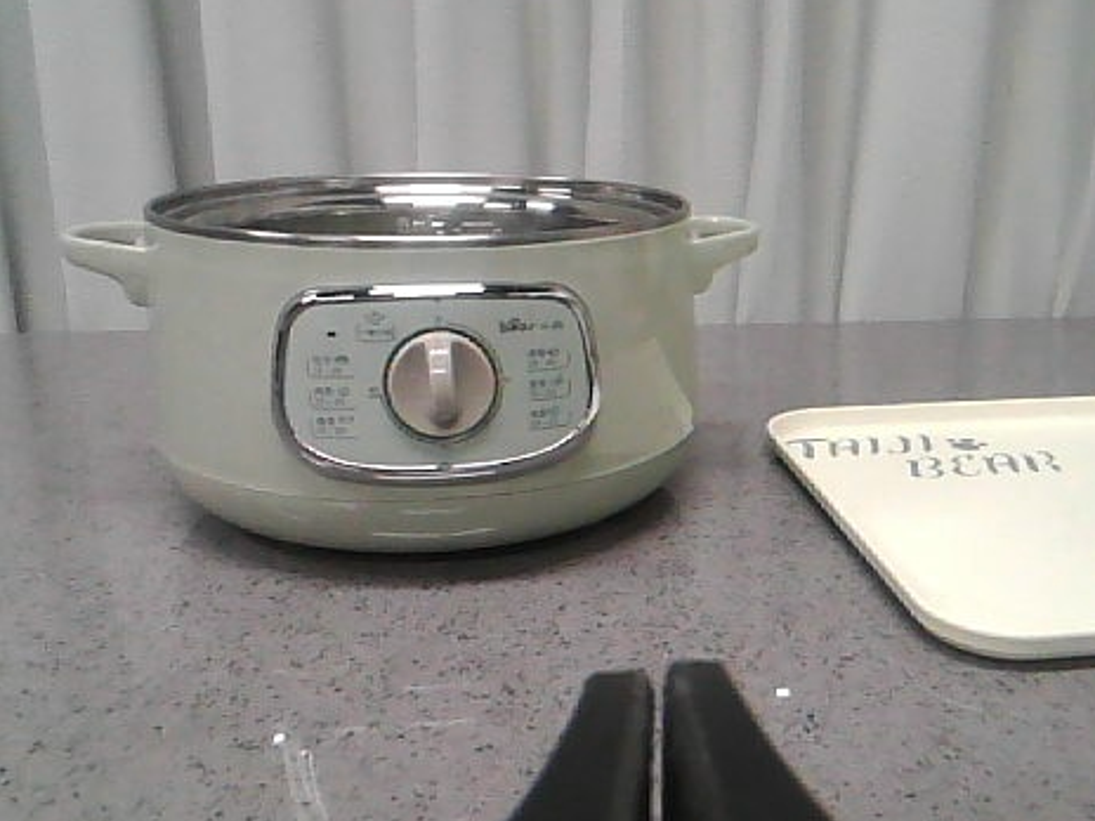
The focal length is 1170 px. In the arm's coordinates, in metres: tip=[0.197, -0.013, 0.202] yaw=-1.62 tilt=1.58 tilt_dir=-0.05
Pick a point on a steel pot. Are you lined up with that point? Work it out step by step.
Steel pot: pixel (409, 359)
Going straight down, the gripper lands: below the image
Error right in the image ≈ -0.079 m
Error up in the image ≈ 0.302 m
Image right, in the arm's axes = (cos(yaw), sin(yaw)) = (cos(-1.62), sin(-1.62)) = (-0.049, -0.999)
Image up, in the arm's axes = (-sin(yaw), cos(yaw)) = (0.999, -0.049)
Move = error right × image right + error up × image up = -0.079 × (-0.049, -0.999) + 0.302 × (0.999, -0.049) = (0.306, 0.064) m
Goal = tip + move = (0.197, -0.013) + (0.306, 0.064) = (0.503, 0.051) m
Distance to move = √(0.306² + 0.064²) = 0.313 m
Lined up (within 0.02 m)? 0.313 ≥ 0.02, so no
